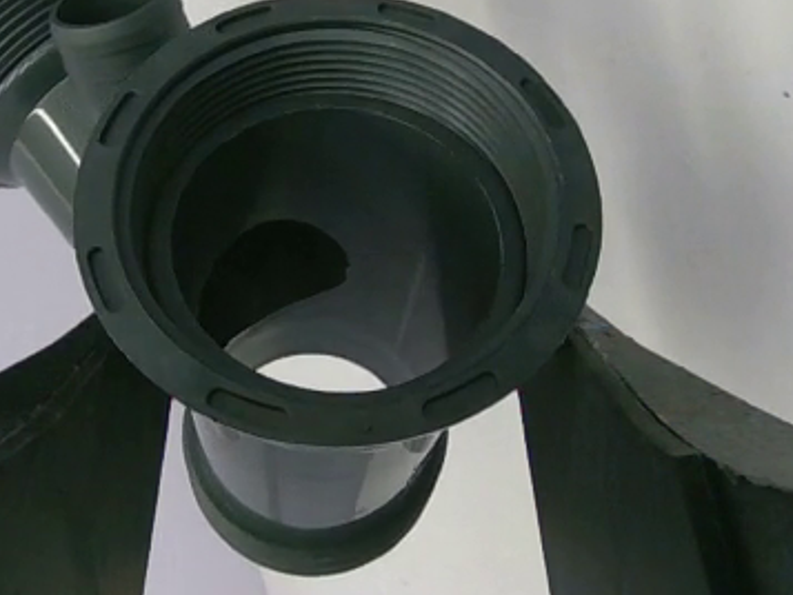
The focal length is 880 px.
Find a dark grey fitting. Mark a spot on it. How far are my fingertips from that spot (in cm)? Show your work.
Where the fingertips would meet: pixel (342, 295), depth ≈ 14.9 cm
Dark grey fitting: pixel (334, 176), depth ≈ 14.3 cm
Ahead = object depth − fingertip depth = 14.3 − 14.9 = -0.6 cm
Right of the fingertips ≈ -0.1 cm
Down from the fingertips ≈ -2.0 cm
Straight-line distance = √(ahead² + right² + down²) = √((-0.6)² + (-0.1)² + (-2.0)²) = 2.1 cm
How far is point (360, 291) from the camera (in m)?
0.162
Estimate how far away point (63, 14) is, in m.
0.164
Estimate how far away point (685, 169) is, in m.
0.270
